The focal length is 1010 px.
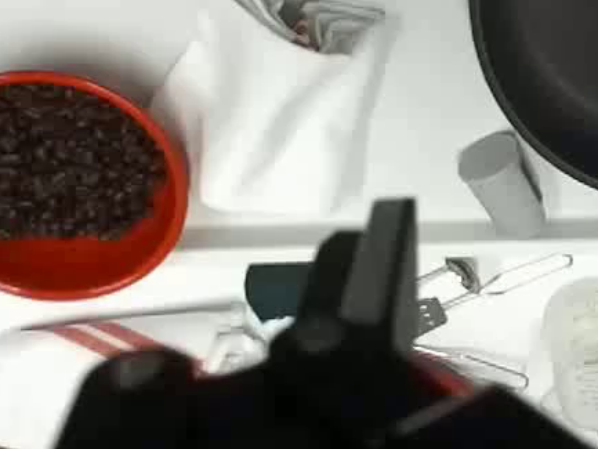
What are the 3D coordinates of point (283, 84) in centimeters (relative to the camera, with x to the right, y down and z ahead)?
(-0.9, -9.2, 67.2)

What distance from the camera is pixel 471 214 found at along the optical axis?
71.9cm

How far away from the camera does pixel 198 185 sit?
0.715 metres

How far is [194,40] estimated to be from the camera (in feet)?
2.167

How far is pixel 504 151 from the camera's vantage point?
2.190 ft

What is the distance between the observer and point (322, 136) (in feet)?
2.266

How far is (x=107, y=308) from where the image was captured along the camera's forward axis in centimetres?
76.6

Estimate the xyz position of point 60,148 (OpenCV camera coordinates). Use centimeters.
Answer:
(-14.6, -4.9, 67.5)

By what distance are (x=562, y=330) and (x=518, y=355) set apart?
80mm

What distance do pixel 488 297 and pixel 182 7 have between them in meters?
0.300

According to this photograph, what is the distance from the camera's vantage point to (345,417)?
10.4 cm

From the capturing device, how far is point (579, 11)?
62.9 cm

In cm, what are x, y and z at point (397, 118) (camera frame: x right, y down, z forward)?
(6.6, -7.1, 68.1)

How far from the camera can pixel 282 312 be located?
758 mm

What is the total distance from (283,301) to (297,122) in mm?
137
